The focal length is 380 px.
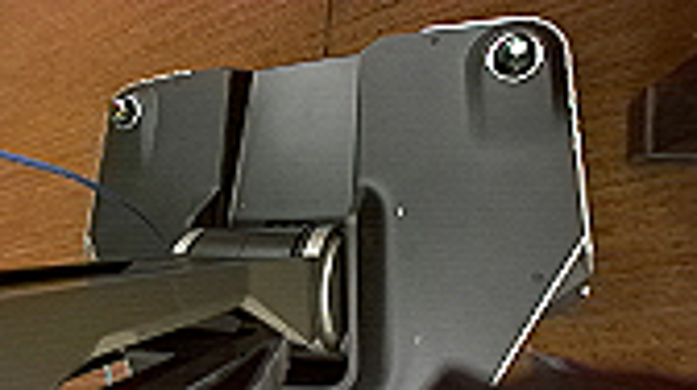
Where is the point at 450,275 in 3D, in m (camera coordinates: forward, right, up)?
(0.408, 0.112, -0.088)

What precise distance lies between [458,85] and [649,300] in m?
0.441

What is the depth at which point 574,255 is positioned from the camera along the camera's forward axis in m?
0.367

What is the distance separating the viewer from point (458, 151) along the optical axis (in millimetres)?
410

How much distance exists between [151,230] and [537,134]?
0.500 meters

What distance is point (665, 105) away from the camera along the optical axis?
0.483 m

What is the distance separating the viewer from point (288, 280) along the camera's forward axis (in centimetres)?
30.1

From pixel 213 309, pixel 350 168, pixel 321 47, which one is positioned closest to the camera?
pixel 213 309

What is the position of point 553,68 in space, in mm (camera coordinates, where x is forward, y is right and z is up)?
(393, 217, 134)

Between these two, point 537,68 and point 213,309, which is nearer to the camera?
point 213,309

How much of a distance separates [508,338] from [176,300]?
33.8 cm

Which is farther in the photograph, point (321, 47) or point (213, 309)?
point (321, 47)

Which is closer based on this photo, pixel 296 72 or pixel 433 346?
pixel 433 346

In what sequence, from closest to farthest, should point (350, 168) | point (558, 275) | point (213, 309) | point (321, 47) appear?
point (213, 309), point (558, 275), point (350, 168), point (321, 47)

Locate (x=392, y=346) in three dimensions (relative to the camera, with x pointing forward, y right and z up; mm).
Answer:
(408, 48, -165)

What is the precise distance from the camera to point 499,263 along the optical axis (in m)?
0.401

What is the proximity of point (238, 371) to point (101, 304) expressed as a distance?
96 mm

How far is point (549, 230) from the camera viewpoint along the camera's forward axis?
38.3 centimetres

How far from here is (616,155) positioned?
58.2 centimetres

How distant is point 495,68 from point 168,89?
453mm

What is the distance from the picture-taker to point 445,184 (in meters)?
0.412

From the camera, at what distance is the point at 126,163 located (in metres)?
0.558

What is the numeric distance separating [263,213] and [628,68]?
601 millimetres
